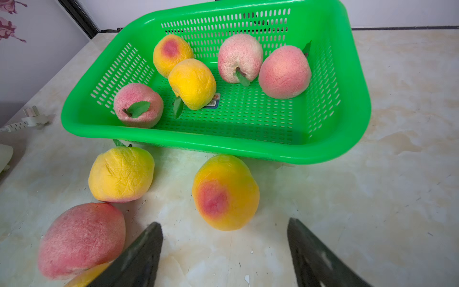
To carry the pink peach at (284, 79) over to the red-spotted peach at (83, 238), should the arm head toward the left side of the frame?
yes
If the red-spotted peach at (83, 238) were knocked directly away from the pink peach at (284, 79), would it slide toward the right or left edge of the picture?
left
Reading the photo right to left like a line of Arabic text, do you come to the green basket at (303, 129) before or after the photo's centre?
before
